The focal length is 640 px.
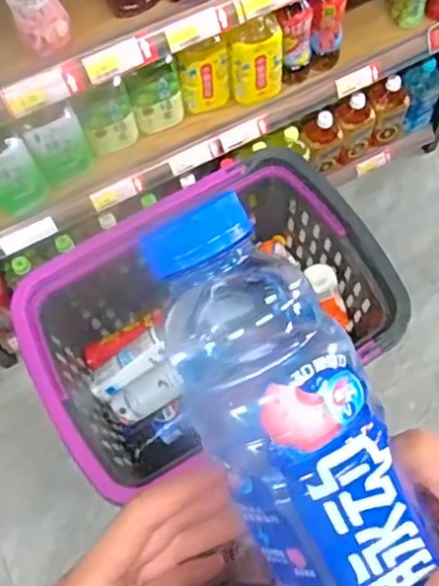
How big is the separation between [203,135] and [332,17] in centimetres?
31.2

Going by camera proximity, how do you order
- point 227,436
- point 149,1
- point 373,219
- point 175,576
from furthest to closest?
point 373,219
point 149,1
point 175,576
point 227,436

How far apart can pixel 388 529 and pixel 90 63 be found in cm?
75.9

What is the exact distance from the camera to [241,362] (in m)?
0.238

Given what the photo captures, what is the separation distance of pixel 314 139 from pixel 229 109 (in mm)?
295

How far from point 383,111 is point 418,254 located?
419 mm

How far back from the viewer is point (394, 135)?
1554mm

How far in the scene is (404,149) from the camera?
1.657 meters

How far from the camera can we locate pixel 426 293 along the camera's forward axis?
1528mm

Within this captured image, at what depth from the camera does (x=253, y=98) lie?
3.793 ft

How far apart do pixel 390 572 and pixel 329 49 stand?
41.84 inches

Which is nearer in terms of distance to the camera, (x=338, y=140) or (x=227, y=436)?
(x=227, y=436)

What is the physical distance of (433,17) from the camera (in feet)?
3.941

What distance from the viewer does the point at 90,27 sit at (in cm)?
86.8

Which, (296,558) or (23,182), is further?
(23,182)

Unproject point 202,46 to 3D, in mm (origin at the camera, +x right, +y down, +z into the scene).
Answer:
(-27, -399, 1022)

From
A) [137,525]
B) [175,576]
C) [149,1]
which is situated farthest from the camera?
[149,1]

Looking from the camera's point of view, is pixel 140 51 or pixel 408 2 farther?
pixel 408 2

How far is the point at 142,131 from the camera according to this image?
1133 mm

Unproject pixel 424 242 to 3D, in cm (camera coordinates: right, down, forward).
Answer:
(55.3, -13.7, 168.5)

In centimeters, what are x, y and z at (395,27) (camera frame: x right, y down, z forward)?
(34.4, -52.1, 120.6)

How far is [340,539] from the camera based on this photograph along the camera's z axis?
23.7 centimetres

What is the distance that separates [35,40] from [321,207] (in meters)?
0.574
